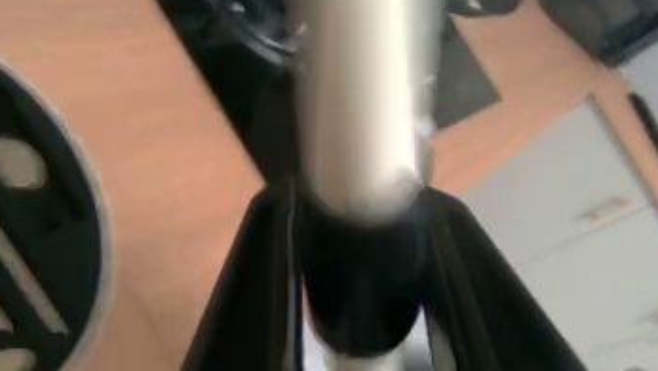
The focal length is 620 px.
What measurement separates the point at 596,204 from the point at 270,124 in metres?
1.36

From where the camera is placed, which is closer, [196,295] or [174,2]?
[196,295]

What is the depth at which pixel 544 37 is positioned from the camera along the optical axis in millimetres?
1484

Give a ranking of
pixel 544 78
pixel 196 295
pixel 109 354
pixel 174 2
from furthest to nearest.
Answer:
pixel 544 78 > pixel 174 2 > pixel 196 295 > pixel 109 354

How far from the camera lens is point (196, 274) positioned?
1.506ft

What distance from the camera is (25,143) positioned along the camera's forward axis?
19.2cm

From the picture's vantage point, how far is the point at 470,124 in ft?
3.12

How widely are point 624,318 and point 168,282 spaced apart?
5.247ft

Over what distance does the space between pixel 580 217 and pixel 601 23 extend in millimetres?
513

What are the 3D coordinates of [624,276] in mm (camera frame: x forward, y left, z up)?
(1686, -802, -248)

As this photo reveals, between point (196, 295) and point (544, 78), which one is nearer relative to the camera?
point (196, 295)

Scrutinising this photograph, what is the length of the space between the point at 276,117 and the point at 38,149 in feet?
1.44

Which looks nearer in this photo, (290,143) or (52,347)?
(52,347)

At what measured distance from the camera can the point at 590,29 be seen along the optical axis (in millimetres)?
1668

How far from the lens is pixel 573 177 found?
1745 mm

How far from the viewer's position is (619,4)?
5.248 feet

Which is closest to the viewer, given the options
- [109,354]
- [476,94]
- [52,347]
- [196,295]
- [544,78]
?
[52,347]

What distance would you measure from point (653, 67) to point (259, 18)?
1.62m

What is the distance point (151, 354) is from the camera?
400mm

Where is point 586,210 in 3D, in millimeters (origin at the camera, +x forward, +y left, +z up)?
(1723, -708, -69)

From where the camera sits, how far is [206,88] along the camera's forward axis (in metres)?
0.57

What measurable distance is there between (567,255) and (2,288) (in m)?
1.78

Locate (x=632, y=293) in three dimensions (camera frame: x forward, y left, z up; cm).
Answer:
(168.4, -82.4, -29.5)
